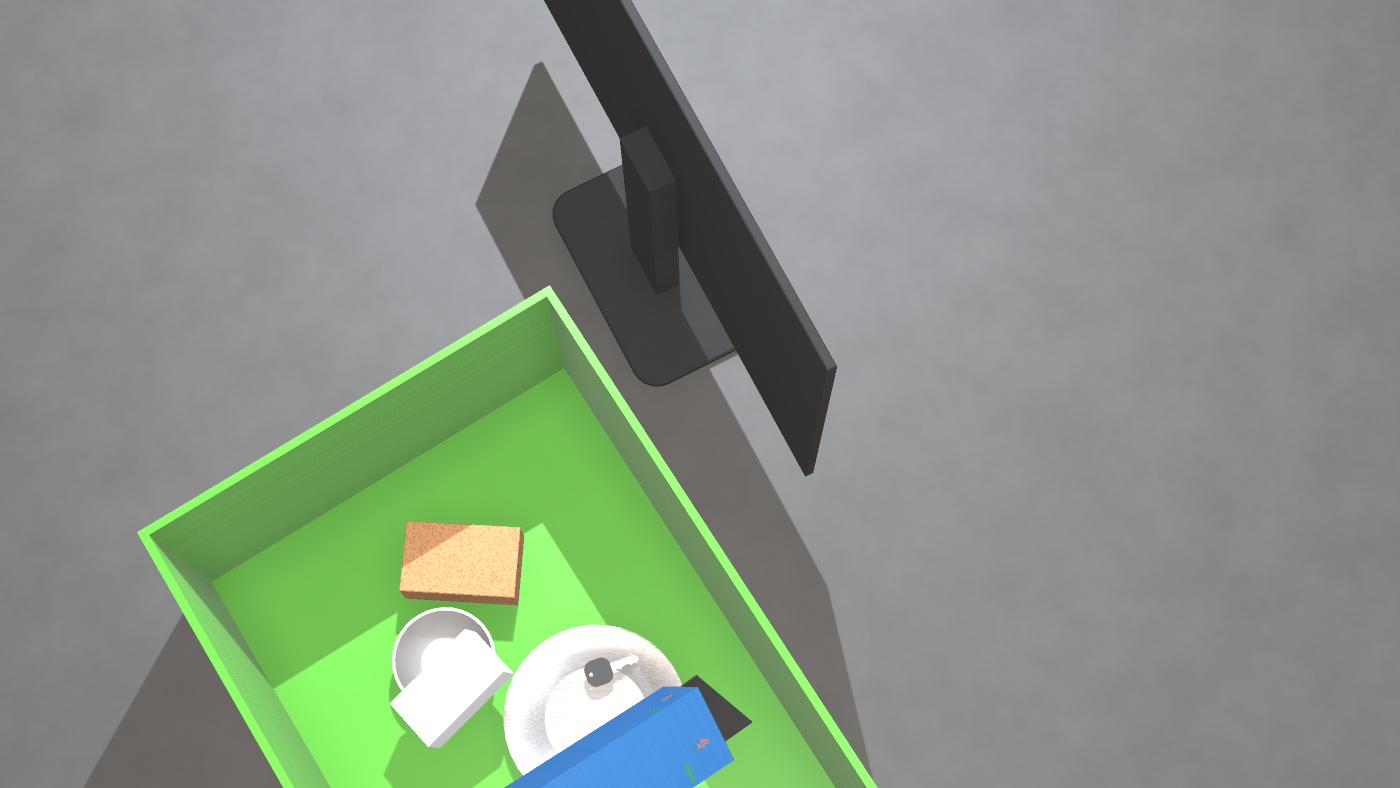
Tell me how far into the scene the monitor at pixel (691, 218) sits, measured from the camera.
Answer: The depth is 169 centimeters.
Along the viewing direction, how far away is the key at pixel (605, 669)?
Answer: Close to 181 centimeters.
What is the depth value of the box at pixel (462, 563)?
Answer: It's about 181 centimeters away.
I want to know how far the box at pixel (462, 563) is from the block at pixel (451, 689).
Answer: Around 12 centimeters, point to point.
